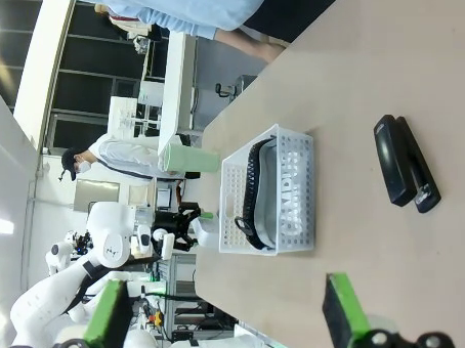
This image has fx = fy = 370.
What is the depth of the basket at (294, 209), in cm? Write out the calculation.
Real size ≈ 21.2 cm
Edge pixels: (267, 131), (267, 255)
Size in the image = 255 - 131 = 124 px
Distance = focal length × real size / size in the image = 370 × 21.2 / 124 = 63.3 cm
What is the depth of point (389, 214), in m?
0.419
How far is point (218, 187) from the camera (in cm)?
111.5
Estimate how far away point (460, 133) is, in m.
0.320
